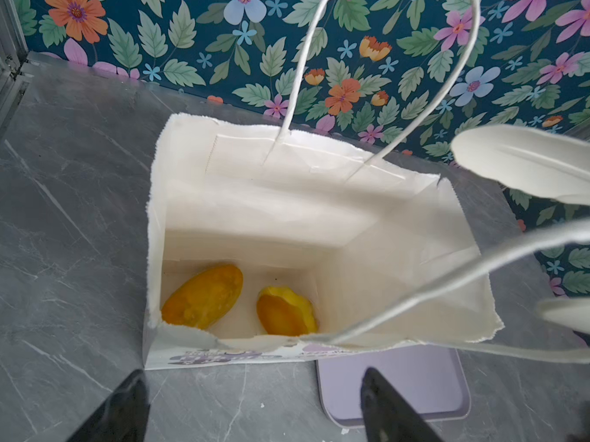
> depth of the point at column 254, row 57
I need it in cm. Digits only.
52.7
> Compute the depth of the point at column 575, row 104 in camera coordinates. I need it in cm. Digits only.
73.7
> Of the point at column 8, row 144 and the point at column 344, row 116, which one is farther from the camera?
point at column 344, row 116
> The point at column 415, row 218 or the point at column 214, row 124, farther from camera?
point at column 415, row 218
